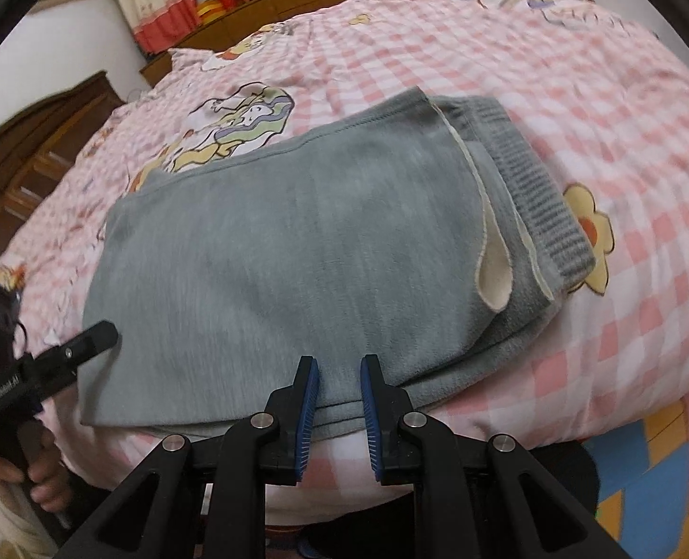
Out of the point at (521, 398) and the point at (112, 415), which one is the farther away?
point at (112, 415)
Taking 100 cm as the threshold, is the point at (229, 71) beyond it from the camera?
No.
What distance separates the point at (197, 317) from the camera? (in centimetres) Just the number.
13.8
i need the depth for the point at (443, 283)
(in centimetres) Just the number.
10.6
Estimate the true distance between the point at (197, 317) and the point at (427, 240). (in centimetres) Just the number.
11.8
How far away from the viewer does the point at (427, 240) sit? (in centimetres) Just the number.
11.5
